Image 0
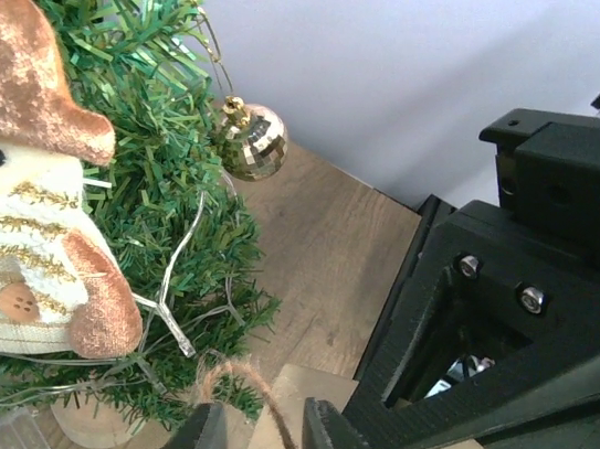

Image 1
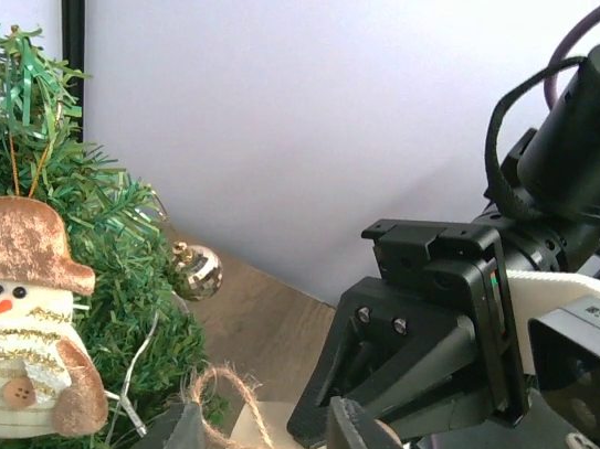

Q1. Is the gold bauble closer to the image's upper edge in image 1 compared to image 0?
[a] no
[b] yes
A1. a

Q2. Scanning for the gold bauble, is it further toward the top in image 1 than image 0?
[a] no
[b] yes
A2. a

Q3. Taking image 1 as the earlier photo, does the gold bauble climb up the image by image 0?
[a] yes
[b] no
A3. a

